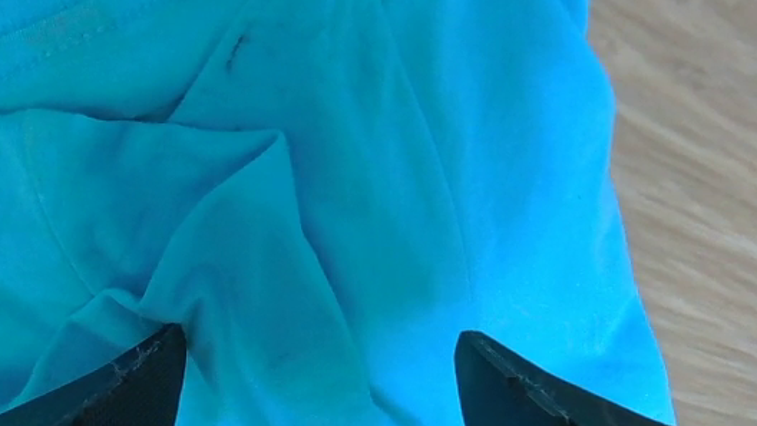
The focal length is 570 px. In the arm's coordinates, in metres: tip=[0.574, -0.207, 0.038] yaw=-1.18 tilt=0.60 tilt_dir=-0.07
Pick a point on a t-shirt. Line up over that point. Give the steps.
T-shirt: pixel (314, 147)
Where the gripper would land: (321, 338)
Offset right in the image ~ 0.001 m
Offset up in the image ~ 0.049 m
Image right, in the arm's axes = (cos(yaw), sin(yaw)) = (cos(-1.18), sin(-1.18)) = (0.381, -0.925)
Image up, in the arm's axes = (-sin(yaw), cos(yaw)) = (0.925, 0.381)
Move = offset right * image right + offset up * image up = 0.001 * (0.381, -0.925) + 0.049 * (0.925, 0.381) = (0.046, 0.018) m
Goal = tip + move = (0.574, -0.207) + (0.046, 0.018) = (0.620, -0.189) m
Distance to move = sqrt(0.046**2 + 0.018**2) = 0.049 m
Lined up to begin with (within 0.02 m)? 0.049 >= 0.02, so no
